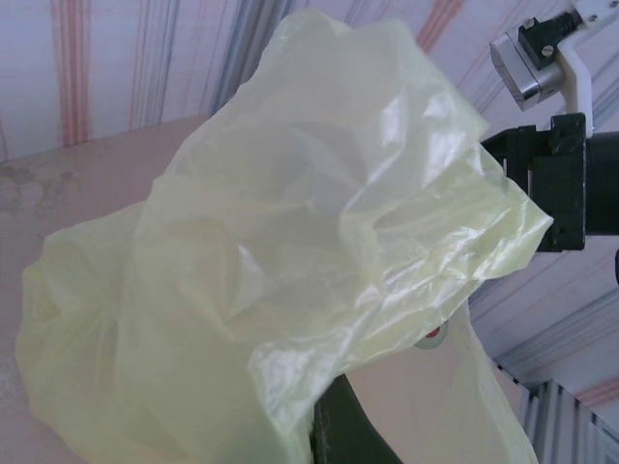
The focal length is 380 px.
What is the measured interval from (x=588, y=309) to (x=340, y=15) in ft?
1.821

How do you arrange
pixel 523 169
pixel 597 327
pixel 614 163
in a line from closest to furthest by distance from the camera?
pixel 614 163 < pixel 523 169 < pixel 597 327

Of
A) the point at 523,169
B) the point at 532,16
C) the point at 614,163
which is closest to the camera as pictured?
the point at 614,163

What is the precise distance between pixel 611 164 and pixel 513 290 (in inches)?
18.22

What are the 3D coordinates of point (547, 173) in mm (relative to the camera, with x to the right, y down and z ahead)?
(117, -27, 179)

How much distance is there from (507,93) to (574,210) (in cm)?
37.3

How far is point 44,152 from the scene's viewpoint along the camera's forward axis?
0.496 meters

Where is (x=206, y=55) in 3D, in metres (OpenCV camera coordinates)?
(-0.161, -0.283, 0.609)

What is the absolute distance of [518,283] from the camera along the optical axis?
1.867ft

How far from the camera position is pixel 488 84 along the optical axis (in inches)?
19.18

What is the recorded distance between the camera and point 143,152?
570 millimetres

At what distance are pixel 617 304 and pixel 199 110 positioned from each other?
2.367ft

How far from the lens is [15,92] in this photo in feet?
1.382

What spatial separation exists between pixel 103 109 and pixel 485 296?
0.643 metres

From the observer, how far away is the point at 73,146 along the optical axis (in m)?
0.522

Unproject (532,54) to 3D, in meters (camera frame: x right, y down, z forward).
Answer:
(0.124, -0.095, 0.203)

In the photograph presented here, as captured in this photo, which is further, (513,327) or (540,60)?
(513,327)

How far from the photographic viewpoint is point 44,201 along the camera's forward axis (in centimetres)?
44.8

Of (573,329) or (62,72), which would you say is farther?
(573,329)

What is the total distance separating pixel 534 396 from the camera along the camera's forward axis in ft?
1.905

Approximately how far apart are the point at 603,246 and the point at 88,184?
2.235 ft

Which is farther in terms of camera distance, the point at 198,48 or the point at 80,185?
the point at 198,48

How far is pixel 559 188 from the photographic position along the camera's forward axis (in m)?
0.177
